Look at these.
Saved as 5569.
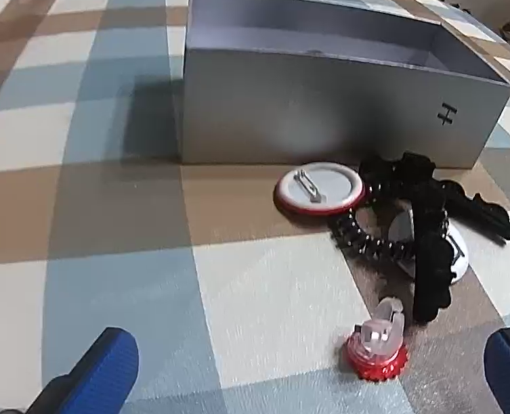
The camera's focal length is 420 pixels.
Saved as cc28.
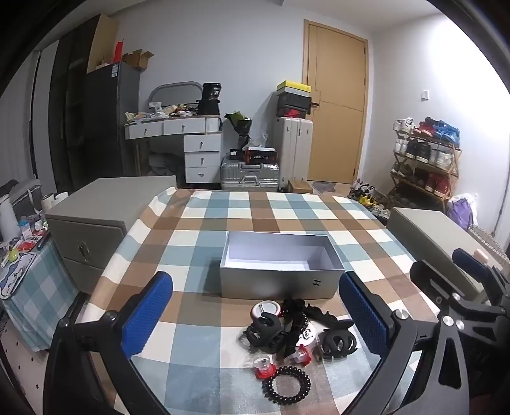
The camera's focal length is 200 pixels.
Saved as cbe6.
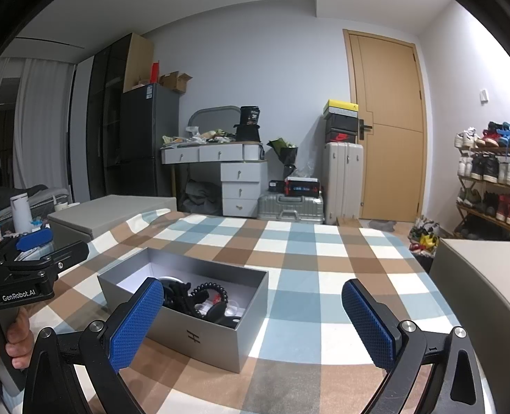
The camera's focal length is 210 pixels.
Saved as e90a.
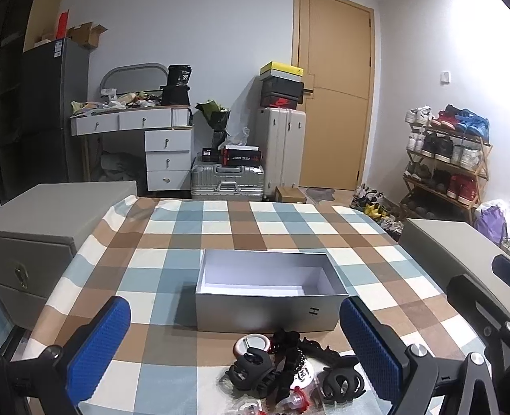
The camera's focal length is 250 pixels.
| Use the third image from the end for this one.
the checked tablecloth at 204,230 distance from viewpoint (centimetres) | 45.4 |
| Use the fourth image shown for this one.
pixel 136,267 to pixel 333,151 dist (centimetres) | 235.4 |
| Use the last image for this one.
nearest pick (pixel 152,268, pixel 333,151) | pixel 152,268 |
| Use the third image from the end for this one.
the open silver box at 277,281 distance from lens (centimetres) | 26.6 |
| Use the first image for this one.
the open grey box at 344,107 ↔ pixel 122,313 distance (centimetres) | 13.8 |
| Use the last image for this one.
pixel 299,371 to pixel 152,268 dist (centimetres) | 28.3 |
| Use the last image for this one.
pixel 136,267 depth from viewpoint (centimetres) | 37.5 |
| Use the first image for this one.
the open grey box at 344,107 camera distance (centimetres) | 19.8 |
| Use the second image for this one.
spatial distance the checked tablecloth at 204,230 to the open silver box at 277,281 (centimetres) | 24.9 |
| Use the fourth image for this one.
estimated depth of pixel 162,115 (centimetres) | 155.5 |
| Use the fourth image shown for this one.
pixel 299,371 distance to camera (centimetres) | 22.2 |
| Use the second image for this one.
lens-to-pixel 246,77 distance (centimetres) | 172.6 |
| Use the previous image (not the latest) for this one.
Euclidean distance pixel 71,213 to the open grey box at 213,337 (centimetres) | 70.6 |
